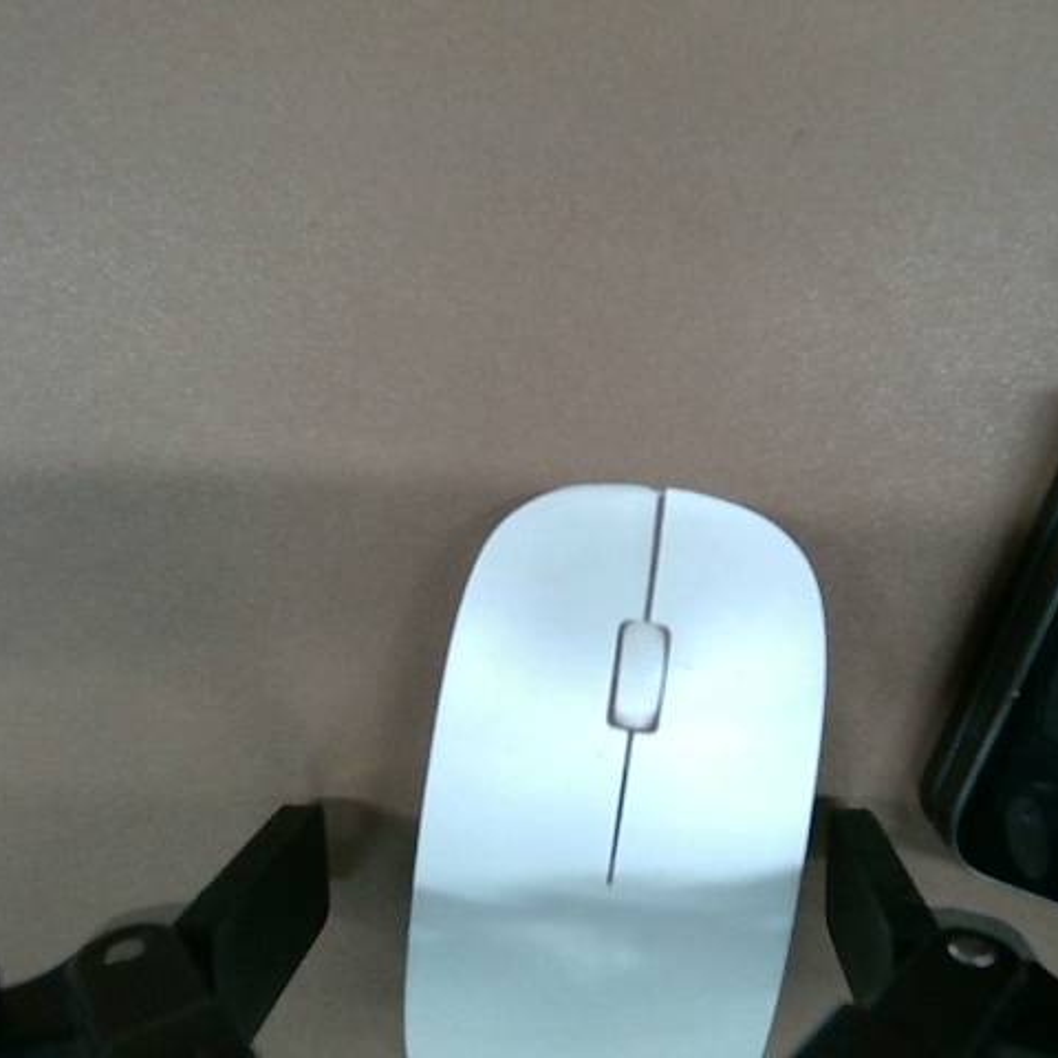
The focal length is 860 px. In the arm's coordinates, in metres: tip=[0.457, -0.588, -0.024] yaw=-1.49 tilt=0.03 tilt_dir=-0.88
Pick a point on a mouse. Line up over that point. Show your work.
Mouse: at (627, 750)
Where the gripper would land: (577, 861)
Error right in the picture ≈ 0.010 m
Error up in the picture ≈ 0.035 m
Picture right, in the arm's axes = (cos(yaw), sin(yaw)) = (cos(-1.49), sin(-1.49)) = (0.081, -0.997)
Picture up, in the arm's axes = (-sin(yaw), cos(yaw)) = (0.997, 0.081)
Move = error right * picture right + error up * picture up = 0.010 * (0.081, -0.997) + 0.035 * (0.997, 0.081) = (0.036, -0.007) m
Target = tip + move = (0.457, -0.588) + (0.036, -0.007) = (0.493, -0.595) m
Length of the move = sqrt(0.036^2 + (-0.007)^2) = 0.037 m
Lined up before moving (within 0.02 m)? 0.037 >= 0.02, so no
